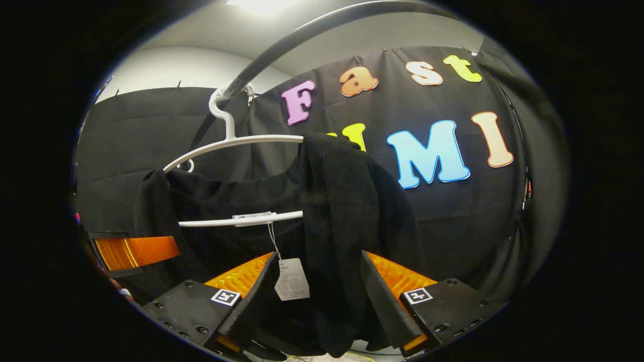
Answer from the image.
**distance camera pixel (321, 69)
(in mm) Number only.**
923

**Say how far pixel (372, 211) is from pixel (302, 193). (in mm) Number only.**
74

**Depth to pixel (302, 193), please. (in mm) Number only.**
169

**Estimate the distance between the camera and pixel (244, 188). (in mm) Number only.**
205

**How far apart are pixel (410, 229) and pixel (344, 188) in real space, point to point in mm? Number only.**
113

**Let me know the depth of pixel (217, 107). (in mm) Number only.**
168

